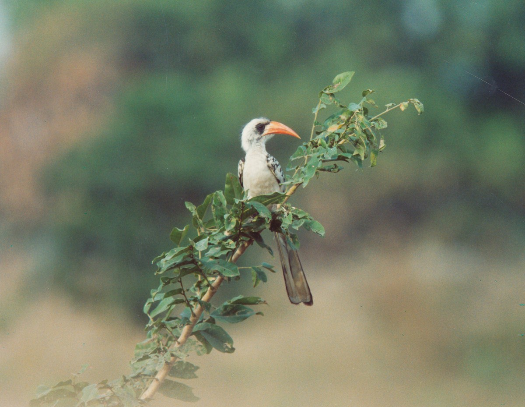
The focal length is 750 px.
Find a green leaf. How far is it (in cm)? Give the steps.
Position in the image: (232, 313)
Edges: (210, 314), (254, 312)
Apparent span = sqrt((254 - 210)**2 + (314 - 312)**2) = 44 px
Physical span ~ 7.5 cm
Depth = focal length * physical span / apparent span = 750 * 7.5 / 44 = 127.8 cm
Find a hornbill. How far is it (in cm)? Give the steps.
Position in the image: (268, 183)
Edges: (252, 120), (298, 303)
Apparent span = sqrt((298 - 252)**2 + (303 - 120)**2) = 189 px
Physical span ~ 41.7 cm
Depth = focal length * physical span / apparent span = 750 * 41.7 / 189 = 165.5 cm
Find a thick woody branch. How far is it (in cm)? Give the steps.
Position in the image: (188, 329)
Edges: (144, 400), (250, 241)
Apparent span = sqrt((250 - 144)**2 + (400 - 241)**2) = 191 px
Physical span ~ 31.3 cm
Depth = focal length * physical span / apparent span = 750 * 31.3 / 191 = 122.9 cm
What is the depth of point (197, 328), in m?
1.269
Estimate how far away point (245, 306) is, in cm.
129.3
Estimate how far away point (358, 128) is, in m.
1.250
